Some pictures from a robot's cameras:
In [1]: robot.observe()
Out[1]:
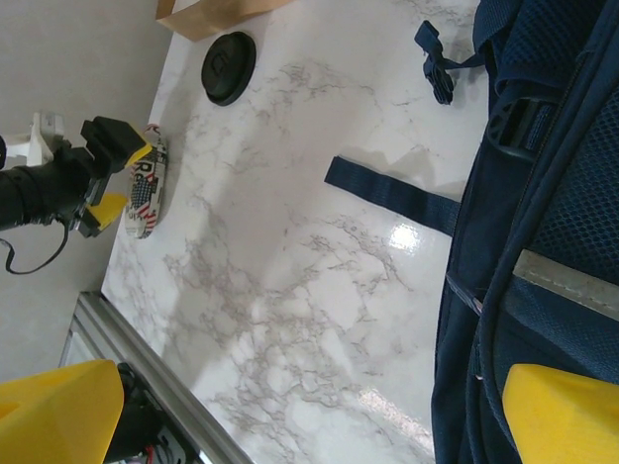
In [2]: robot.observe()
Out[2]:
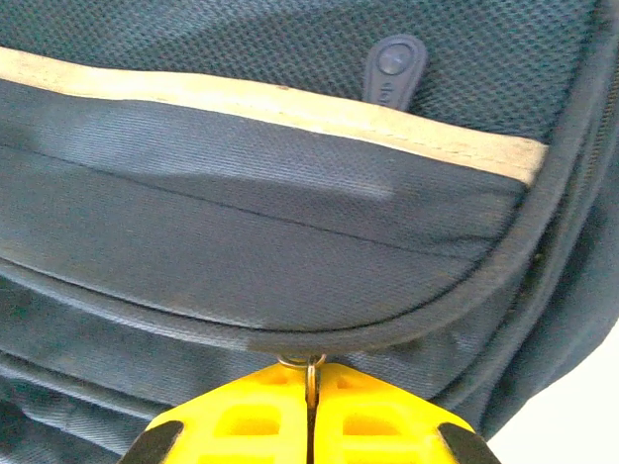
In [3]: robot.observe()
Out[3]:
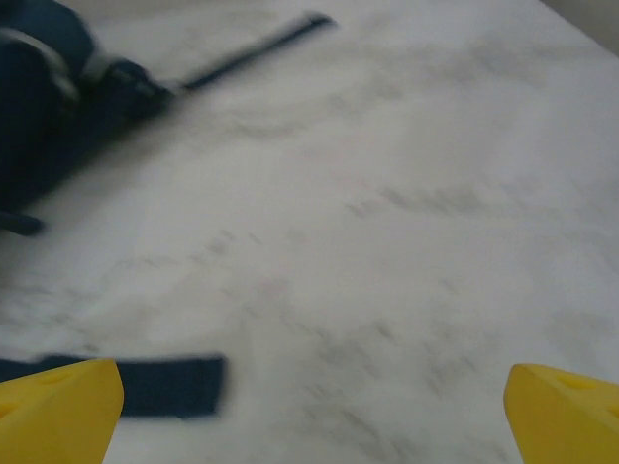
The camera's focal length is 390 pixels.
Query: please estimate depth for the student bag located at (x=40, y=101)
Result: 0.233 m
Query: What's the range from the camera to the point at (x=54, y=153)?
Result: 0.236 m
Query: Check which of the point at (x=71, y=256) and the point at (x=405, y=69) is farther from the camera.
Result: The point at (x=405, y=69)
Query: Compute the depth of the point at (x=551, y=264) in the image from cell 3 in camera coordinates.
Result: 0.167 m
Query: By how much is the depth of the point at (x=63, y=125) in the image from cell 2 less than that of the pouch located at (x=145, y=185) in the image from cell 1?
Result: 0.418 m
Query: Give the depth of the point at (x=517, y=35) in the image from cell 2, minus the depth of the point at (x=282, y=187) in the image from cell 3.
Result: -0.135 m
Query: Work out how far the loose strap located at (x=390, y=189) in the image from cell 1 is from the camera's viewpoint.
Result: 0.297 m
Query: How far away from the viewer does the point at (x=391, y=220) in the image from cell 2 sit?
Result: 0.085 m
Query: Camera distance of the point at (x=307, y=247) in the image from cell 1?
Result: 0.353 m
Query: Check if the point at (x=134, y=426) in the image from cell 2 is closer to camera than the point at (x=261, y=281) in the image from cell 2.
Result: No
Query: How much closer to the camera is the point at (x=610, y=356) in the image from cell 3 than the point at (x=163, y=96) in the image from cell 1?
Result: 0.448 m
